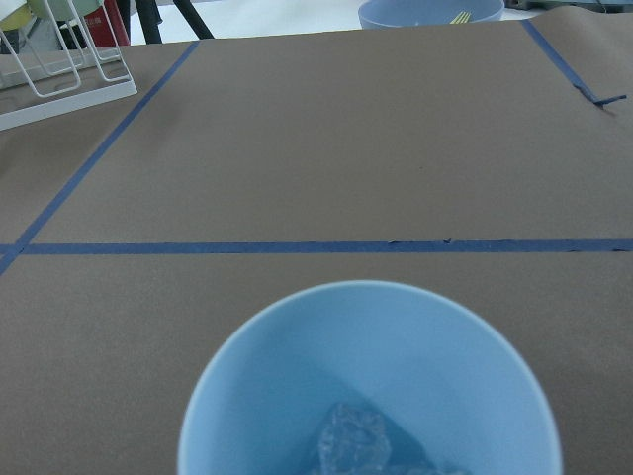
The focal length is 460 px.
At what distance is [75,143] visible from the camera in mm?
400

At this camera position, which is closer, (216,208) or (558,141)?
(216,208)

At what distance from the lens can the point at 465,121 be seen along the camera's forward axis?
366 mm

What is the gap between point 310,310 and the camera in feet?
0.410

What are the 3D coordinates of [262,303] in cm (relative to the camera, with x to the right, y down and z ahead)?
(-2.8, 3.3, 23.9)

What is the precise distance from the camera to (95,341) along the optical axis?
0.755 feet

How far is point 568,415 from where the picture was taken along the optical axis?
0.179 m

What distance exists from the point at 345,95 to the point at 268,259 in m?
0.223

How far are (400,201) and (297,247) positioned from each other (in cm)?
7.5

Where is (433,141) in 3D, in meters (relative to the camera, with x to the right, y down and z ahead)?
(0.088, -0.075, 0.348)

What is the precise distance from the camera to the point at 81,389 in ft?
0.688

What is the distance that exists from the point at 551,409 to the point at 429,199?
0.479ft

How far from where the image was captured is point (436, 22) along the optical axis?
2.303 feet

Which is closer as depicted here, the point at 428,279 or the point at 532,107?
the point at 428,279

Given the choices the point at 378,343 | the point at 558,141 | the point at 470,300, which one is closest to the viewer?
the point at 378,343

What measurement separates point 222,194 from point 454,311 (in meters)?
0.233

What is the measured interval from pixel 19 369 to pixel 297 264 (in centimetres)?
14.6

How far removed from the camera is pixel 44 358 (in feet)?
0.738

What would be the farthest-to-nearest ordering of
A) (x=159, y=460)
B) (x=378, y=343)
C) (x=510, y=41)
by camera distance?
(x=510, y=41) → (x=159, y=460) → (x=378, y=343)

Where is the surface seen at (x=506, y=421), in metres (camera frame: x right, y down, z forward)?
(0.045, 0.043, 0.110)

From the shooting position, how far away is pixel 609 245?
24.7 centimetres

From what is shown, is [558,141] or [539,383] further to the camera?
[558,141]

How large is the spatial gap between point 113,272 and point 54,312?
0.119ft
